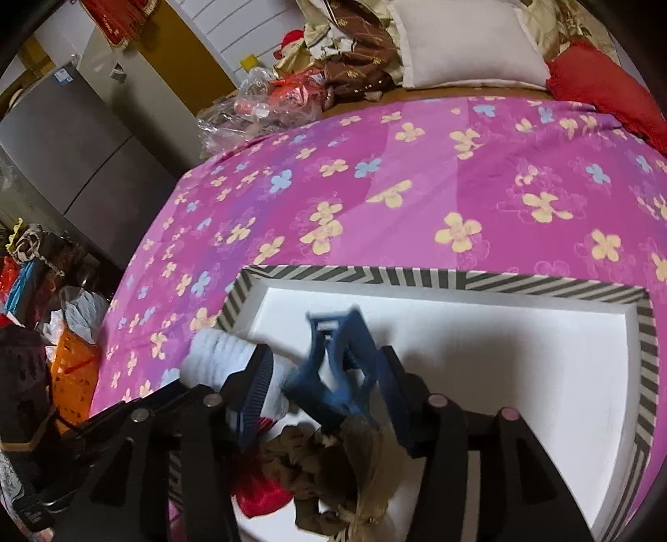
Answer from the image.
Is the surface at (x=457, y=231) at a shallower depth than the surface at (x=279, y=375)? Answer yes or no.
No.
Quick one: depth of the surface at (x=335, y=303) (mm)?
It's roughly 201 mm from the lens.
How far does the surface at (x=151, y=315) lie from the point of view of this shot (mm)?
Roughly 349 mm from the viewpoint.
